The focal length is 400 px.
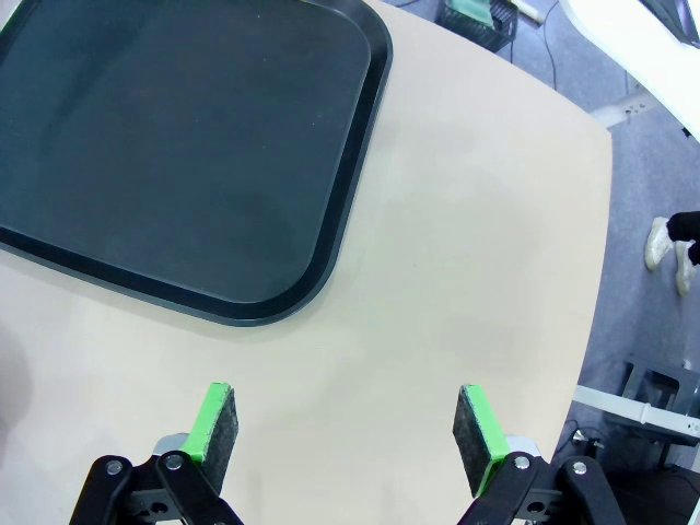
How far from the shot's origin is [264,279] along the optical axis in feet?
0.830

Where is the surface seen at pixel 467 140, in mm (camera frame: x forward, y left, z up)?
(296, -93, 105)

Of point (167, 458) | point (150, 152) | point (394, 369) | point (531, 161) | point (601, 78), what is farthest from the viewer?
point (601, 78)

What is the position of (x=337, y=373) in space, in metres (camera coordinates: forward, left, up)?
(0.267, 0.010, -0.071)

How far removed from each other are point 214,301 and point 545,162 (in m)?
0.296

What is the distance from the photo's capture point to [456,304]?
0.289 meters

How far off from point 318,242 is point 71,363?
0.198 meters

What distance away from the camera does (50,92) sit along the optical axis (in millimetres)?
216

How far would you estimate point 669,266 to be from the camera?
1.466 meters

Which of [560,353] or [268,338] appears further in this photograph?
[560,353]

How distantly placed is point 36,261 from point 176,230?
107 millimetres

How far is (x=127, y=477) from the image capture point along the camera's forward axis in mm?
81

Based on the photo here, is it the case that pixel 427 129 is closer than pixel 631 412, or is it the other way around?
pixel 427 129

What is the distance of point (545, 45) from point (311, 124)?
1.625 meters

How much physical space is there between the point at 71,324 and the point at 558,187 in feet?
1.341

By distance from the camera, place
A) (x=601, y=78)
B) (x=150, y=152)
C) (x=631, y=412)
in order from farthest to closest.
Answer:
(x=601, y=78), (x=631, y=412), (x=150, y=152)

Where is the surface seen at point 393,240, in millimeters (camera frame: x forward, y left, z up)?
(279, -29, 22)

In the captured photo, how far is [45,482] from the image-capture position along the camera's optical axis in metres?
0.209

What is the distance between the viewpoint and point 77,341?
0.734 ft

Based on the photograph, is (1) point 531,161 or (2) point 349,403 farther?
(1) point 531,161

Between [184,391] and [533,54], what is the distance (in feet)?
5.547

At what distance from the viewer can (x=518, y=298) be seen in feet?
0.997

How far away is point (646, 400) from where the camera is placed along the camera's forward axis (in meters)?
1.305
